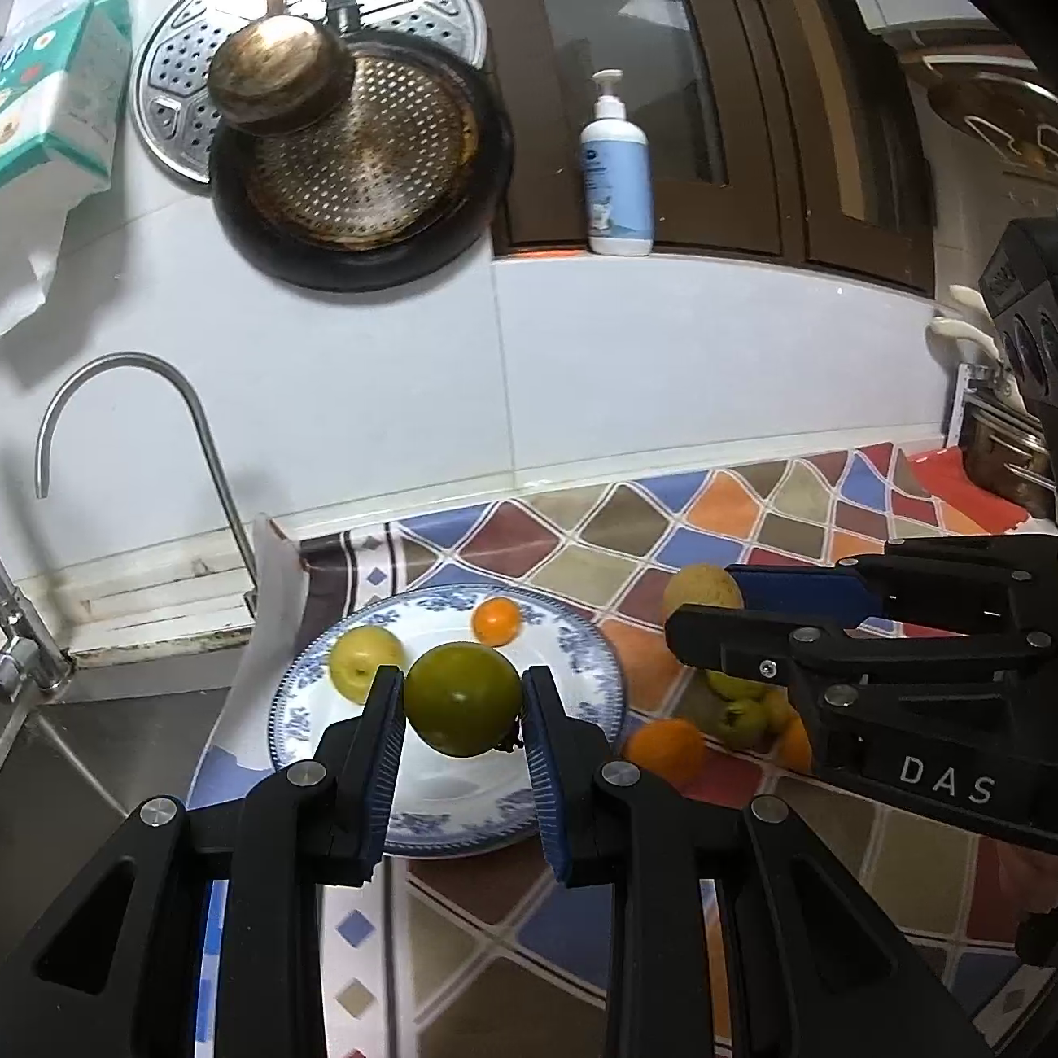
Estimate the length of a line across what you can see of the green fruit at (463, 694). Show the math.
Physical size ≈ 2.8 cm
Edges: (463, 642), (463, 757)
Apparent size = 757 − 642 = 115 px
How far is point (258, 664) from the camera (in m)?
0.307
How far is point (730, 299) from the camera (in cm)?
38.3
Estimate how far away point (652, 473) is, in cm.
44.5
